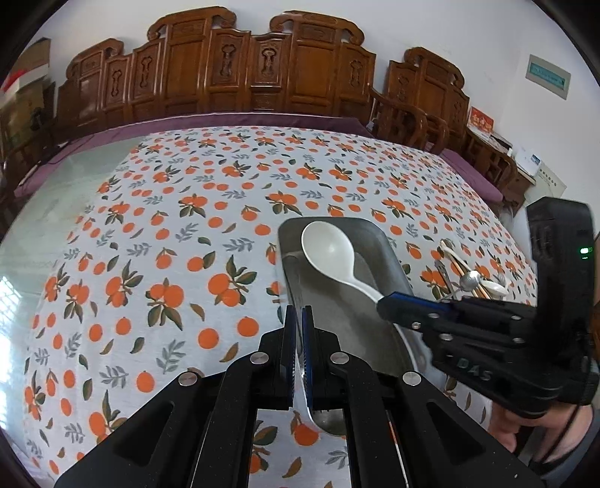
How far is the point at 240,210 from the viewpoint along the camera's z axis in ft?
1.060

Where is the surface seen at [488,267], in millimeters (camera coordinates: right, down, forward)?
(362, 22, 332)

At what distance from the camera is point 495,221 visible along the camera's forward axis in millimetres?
468

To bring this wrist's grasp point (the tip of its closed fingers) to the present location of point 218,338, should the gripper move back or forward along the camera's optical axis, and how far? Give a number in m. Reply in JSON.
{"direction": "forward", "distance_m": 0.070}

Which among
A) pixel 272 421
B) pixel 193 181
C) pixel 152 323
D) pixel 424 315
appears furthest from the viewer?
pixel 193 181

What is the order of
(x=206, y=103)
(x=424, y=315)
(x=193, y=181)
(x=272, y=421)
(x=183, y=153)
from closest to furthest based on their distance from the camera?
(x=424, y=315)
(x=272, y=421)
(x=193, y=181)
(x=183, y=153)
(x=206, y=103)

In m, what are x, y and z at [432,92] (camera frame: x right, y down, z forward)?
(0.866, -1.059, 1.031)

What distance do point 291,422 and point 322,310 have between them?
11.9 cm

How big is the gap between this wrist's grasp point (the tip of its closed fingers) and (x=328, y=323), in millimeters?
111

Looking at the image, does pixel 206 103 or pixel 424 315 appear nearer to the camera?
pixel 424 315

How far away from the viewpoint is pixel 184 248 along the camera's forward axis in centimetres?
26.3

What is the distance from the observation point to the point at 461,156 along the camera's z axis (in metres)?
1.242

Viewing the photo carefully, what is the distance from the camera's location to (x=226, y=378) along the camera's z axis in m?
0.067

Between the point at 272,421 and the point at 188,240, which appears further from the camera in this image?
the point at 188,240

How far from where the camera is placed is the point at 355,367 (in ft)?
0.241

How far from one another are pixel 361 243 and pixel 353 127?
3.253 feet

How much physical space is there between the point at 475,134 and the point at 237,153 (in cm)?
162.6

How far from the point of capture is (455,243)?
1.164 ft

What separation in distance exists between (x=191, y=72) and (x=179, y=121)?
32.8 centimetres

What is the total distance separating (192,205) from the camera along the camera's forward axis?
0.317 metres

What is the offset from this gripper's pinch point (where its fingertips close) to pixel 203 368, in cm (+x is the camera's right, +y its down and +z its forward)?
(-8.7, 6.8, 4.9)

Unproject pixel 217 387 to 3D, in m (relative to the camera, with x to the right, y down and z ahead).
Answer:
(-0.029, 0.047, 0.069)

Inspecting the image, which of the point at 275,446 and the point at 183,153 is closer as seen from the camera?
the point at 275,446

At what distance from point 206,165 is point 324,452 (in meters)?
0.471

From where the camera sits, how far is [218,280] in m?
0.243

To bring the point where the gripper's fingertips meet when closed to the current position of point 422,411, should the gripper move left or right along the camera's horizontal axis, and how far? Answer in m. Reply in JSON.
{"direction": "right", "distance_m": 0.036}

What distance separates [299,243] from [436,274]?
208 mm
